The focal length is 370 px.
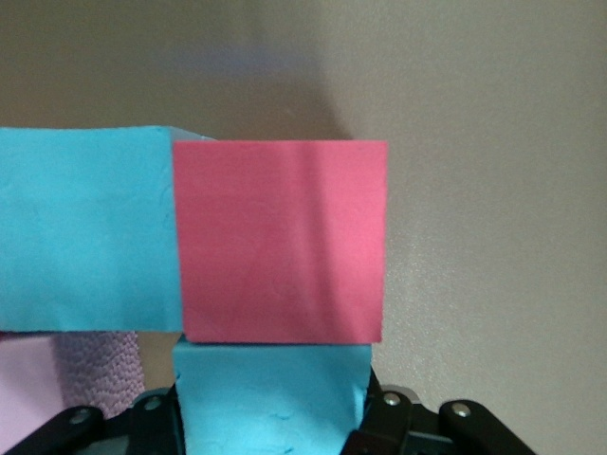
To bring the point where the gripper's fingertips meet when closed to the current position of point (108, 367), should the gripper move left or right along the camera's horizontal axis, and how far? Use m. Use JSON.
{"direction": "left", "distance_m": 0.065}

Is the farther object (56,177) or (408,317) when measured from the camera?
(408,317)

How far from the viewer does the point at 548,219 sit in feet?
0.534

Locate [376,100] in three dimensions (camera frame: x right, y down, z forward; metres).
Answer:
(0.030, -0.055, 0.156)

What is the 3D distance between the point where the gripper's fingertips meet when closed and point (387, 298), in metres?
0.056

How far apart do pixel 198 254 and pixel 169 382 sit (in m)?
0.111

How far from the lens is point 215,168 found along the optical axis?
0.094 metres

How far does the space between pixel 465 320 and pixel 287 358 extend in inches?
4.07

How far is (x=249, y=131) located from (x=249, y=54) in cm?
3.1

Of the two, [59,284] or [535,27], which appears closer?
[59,284]

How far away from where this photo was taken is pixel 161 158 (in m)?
0.095

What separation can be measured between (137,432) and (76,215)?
60mm

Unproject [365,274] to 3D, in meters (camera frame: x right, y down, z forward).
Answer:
(0.016, 0.012, 0.101)

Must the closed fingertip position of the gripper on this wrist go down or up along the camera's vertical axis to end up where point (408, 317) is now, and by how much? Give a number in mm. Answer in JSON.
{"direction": "up", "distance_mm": 19}

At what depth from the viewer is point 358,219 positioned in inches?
3.83

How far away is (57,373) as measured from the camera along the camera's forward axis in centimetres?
11.1

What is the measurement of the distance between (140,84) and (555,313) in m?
0.213

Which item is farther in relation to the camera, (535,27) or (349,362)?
(535,27)

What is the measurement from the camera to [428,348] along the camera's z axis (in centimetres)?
17.3

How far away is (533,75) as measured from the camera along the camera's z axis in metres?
0.153

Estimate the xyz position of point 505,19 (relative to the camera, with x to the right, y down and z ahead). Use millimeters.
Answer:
(82, -86, 149)

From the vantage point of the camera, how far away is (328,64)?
0.504 ft

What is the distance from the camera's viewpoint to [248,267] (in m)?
0.098

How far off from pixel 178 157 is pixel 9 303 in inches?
2.52

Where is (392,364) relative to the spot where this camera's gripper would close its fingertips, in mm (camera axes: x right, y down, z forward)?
(52, 5, 11)
